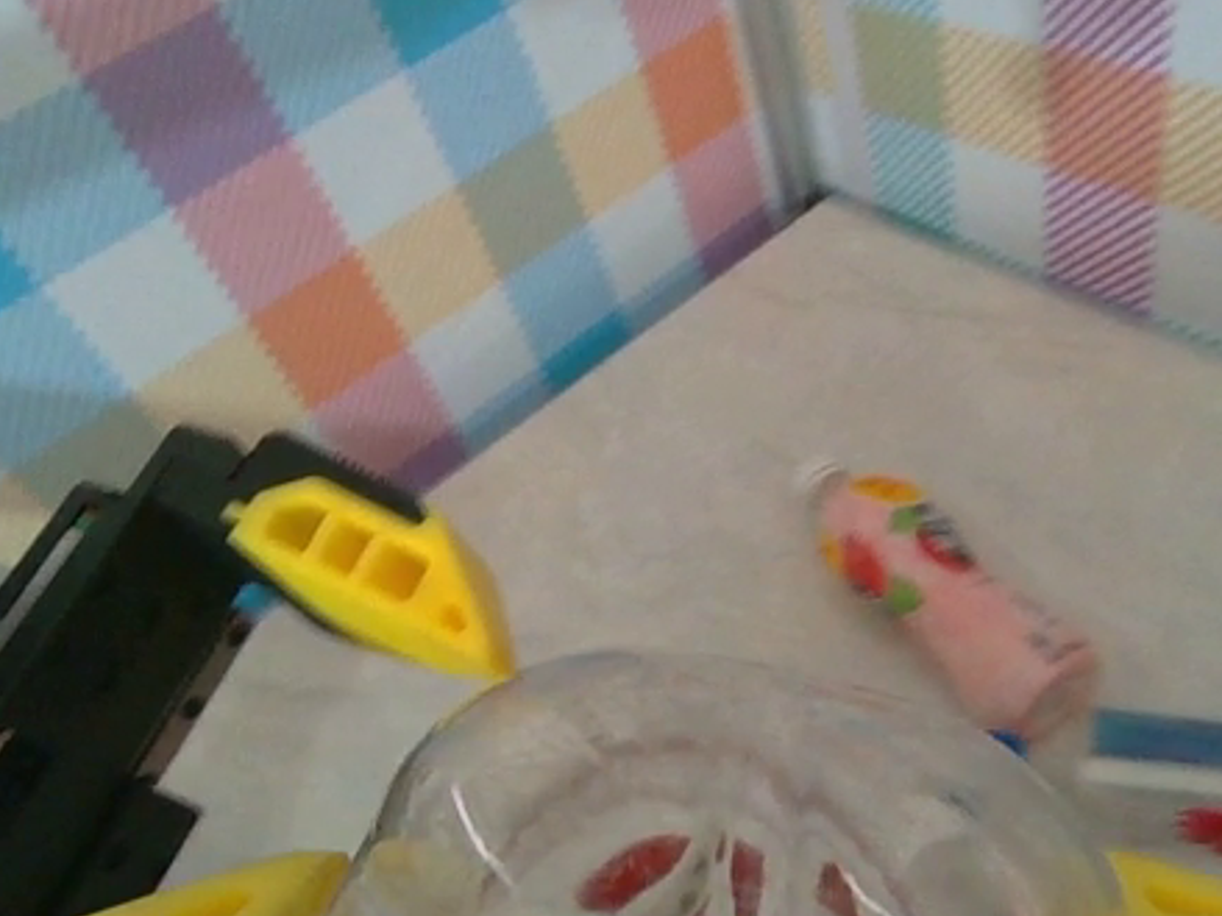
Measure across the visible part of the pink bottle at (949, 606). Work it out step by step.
Physical span ~ 20.7 cm
Edges: (806, 475), (1073, 719)
Apparent span = sqrt((1073 - 806)**2 + (719 - 475)**2) = 362 px
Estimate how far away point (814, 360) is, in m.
0.798
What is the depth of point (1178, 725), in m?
0.498
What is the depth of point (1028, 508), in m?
0.659
